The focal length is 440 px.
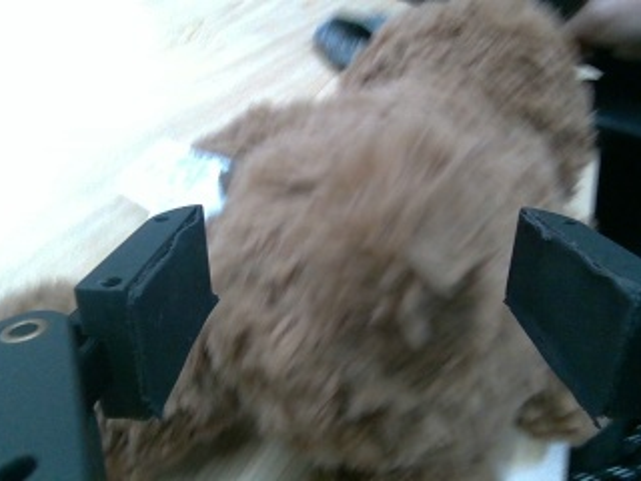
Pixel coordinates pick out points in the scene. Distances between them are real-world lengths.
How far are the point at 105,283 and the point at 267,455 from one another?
132mm

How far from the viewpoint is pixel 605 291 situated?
0.075 meters

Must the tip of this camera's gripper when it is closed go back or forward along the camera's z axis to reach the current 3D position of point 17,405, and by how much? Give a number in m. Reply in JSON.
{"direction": "back", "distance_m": 0.054}

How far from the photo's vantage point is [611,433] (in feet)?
0.691

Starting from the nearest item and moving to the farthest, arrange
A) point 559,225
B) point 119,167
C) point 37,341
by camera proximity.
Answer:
1. point 37,341
2. point 559,225
3. point 119,167

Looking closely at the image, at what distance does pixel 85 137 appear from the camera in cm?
28.7

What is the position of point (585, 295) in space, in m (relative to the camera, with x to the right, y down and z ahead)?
(0.050, 0.010, 0.080)

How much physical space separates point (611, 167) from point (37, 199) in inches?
18.05

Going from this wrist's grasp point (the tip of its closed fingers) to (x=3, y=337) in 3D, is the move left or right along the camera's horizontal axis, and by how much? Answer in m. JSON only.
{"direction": "left", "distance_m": 0.064}

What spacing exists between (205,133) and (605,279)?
27.9cm

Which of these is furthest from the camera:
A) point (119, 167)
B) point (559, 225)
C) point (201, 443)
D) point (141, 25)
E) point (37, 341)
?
point (141, 25)

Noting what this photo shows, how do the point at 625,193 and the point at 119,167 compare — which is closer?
the point at 119,167

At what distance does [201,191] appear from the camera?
0.270m

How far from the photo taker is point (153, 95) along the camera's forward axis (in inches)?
12.92

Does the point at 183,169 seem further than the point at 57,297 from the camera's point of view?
Yes

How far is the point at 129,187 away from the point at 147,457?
0.158m

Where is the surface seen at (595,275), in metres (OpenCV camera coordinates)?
(0.050, 0.006, 0.078)

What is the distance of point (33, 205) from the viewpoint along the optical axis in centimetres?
24.5

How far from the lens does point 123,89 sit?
12.89 inches

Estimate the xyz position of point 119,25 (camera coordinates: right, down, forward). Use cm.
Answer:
(-17.7, -19.0, 38.6)

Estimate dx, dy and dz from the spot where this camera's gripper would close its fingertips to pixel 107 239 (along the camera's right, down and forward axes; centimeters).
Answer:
(-12.8, -0.3, 12.6)

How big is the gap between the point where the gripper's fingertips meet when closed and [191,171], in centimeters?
19.9

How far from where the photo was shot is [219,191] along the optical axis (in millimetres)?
270

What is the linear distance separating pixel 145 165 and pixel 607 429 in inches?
11.79

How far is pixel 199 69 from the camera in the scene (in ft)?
1.183

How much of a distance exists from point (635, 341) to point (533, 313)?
1.04 inches
